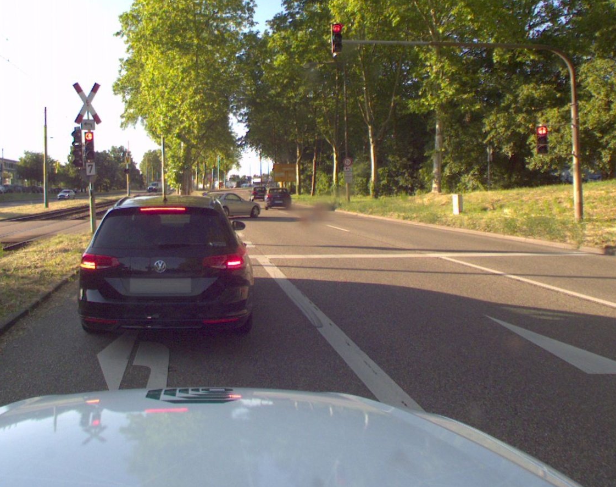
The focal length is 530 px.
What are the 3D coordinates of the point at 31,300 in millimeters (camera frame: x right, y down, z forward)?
(-3536, 759, 6304)

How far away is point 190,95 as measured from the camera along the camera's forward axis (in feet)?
108

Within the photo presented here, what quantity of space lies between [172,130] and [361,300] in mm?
35089

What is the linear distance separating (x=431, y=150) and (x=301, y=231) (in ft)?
57.1

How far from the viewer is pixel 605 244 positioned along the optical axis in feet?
45.9

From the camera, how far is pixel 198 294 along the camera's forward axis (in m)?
4.83

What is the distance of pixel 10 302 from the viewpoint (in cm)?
611

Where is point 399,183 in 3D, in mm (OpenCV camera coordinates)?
(7975, -5786, 53966)

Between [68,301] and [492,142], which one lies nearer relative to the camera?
[68,301]

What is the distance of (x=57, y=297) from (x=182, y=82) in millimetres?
28488

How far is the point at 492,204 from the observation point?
24.6 meters

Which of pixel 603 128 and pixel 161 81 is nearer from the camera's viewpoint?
pixel 603 128

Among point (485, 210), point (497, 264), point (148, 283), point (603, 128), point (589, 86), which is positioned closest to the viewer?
point (148, 283)

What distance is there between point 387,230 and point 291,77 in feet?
105

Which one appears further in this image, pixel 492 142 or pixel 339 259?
pixel 492 142

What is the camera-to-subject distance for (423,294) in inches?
319

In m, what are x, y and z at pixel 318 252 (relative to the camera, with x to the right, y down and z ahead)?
(0.10, 0.18, 12.61)

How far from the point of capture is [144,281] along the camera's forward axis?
4689mm

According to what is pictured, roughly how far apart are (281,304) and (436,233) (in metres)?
12.0

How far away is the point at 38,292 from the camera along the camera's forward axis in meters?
6.81

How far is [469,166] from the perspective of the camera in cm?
4469

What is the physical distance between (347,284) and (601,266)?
5215mm

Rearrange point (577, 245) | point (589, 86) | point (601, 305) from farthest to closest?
point (589, 86), point (577, 245), point (601, 305)
